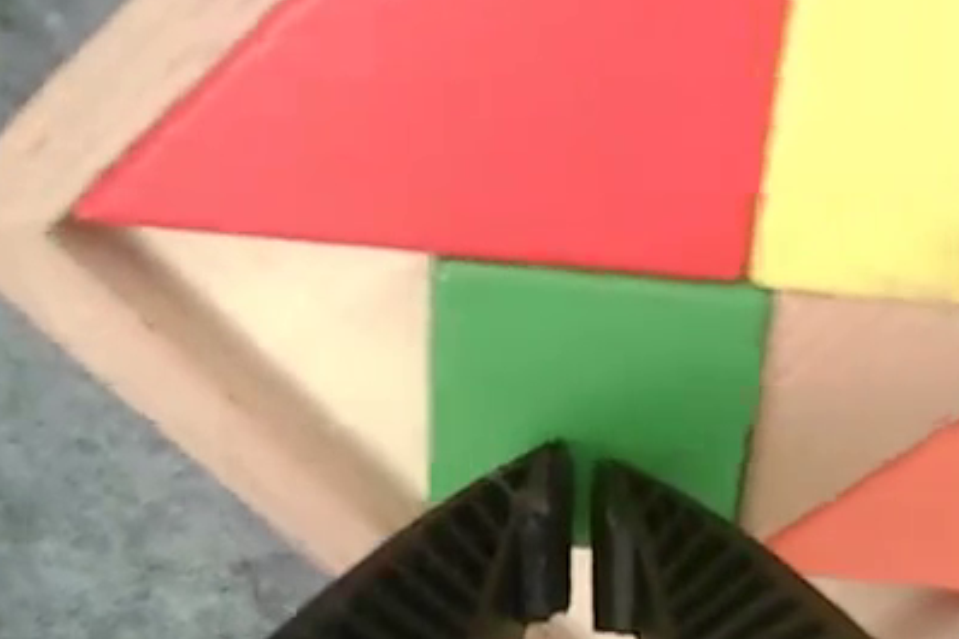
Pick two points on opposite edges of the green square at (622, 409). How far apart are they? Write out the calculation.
Physical size ≈ 3.5 cm
Endpoints: (429, 394), (753, 420)
Size in pixels = √((753 - 429)² + (420 - 394)²) = 325 px
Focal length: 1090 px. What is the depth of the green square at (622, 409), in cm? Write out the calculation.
Distance = focal length · physical size / size in pixels = 1090 · 3.5 / 325 = 11.7 cm
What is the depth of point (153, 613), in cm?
14.3
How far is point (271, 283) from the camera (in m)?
0.12
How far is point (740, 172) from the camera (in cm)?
10.7
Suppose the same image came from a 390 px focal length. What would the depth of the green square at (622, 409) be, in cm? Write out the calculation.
Distance = focal length · physical size / size in pixels = 390 · 3.5 / 325 = 4.2 cm
